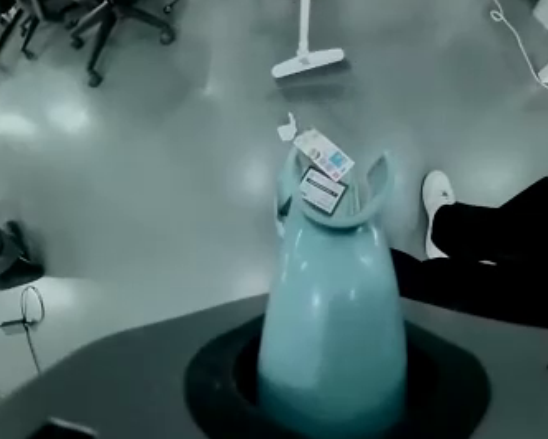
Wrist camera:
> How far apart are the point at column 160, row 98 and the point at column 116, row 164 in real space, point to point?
32.9cm.
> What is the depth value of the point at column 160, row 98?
96.7cm.
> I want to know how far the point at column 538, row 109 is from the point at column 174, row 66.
171.7cm.
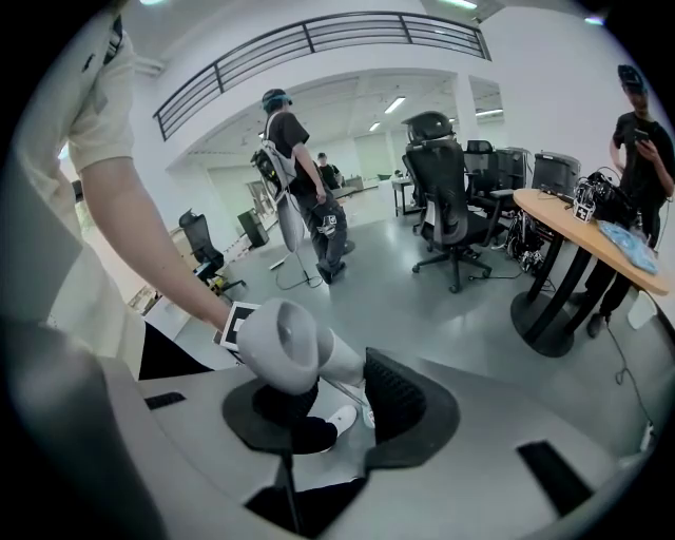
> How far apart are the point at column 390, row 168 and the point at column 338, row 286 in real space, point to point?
593.6cm.
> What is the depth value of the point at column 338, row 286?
165.6cm.
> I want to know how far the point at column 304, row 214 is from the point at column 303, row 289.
82.2cm.
